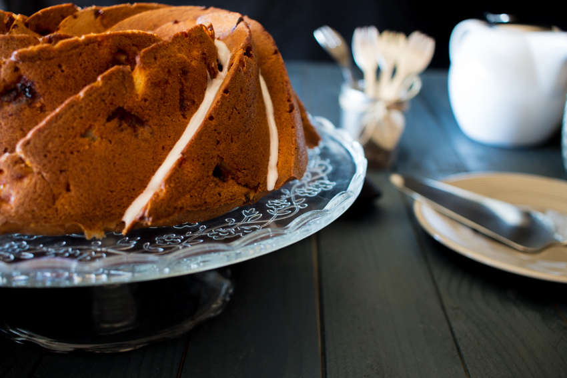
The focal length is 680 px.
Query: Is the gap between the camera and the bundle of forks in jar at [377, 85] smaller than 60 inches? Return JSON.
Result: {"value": true}
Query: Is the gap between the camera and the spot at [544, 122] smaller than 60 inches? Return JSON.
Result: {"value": true}
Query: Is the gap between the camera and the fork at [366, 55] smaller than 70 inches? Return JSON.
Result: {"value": true}
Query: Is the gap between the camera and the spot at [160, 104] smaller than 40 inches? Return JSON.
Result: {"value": true}
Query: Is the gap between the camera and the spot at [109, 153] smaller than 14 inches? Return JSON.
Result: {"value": false}
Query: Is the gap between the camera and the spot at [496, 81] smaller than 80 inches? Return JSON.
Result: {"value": true}
